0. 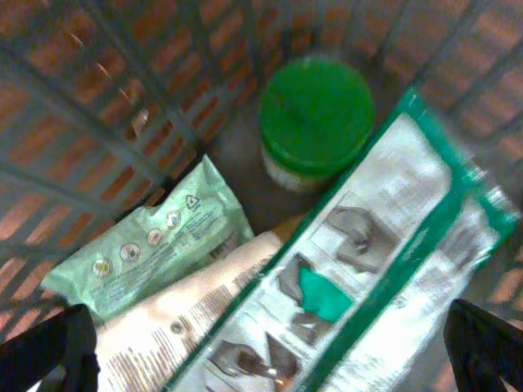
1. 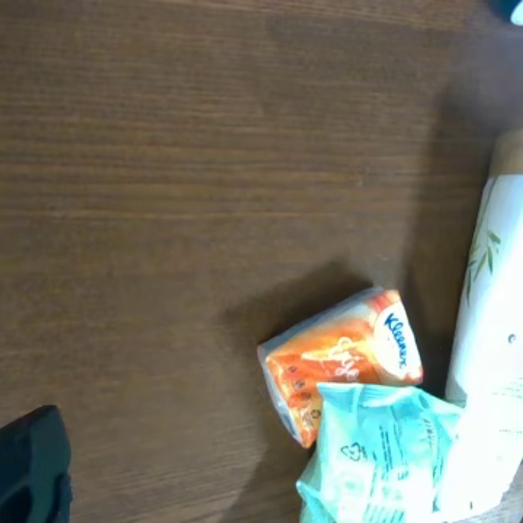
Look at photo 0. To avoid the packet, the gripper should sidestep right.
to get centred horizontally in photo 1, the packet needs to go left.
